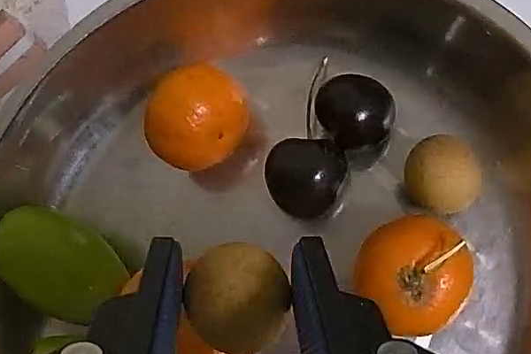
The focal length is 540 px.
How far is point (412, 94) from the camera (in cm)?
18.6
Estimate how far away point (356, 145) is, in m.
0.17
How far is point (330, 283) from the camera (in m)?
0.10
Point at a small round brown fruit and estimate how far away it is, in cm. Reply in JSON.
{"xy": [234, 287], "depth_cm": 11.4}
